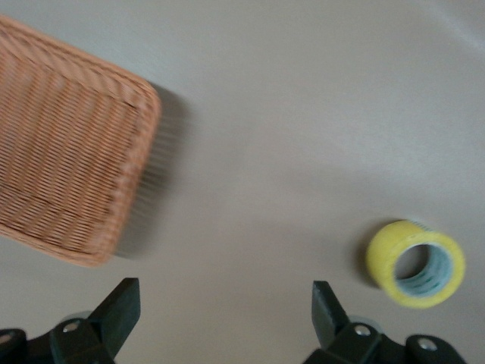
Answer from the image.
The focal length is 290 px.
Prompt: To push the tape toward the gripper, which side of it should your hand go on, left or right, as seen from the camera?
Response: right

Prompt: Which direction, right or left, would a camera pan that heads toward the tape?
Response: right

